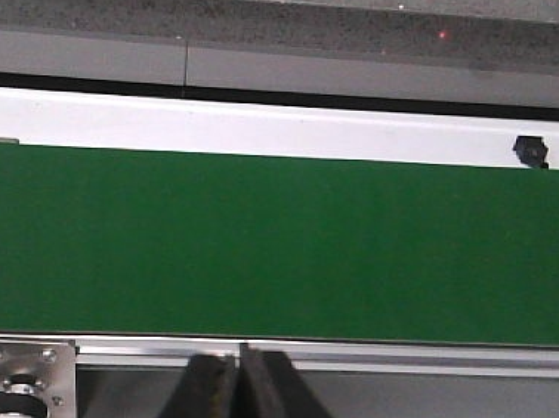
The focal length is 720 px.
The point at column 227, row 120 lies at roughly 0.618 m from the camera.
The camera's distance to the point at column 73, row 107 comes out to 0.605 m.
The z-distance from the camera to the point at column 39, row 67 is 0.613 m.
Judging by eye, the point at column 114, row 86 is 0.630 m from the camera.
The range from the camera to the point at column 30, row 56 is 0.606 m.
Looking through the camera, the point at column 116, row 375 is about 0.400 m away.
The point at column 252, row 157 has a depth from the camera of 0.456 m.
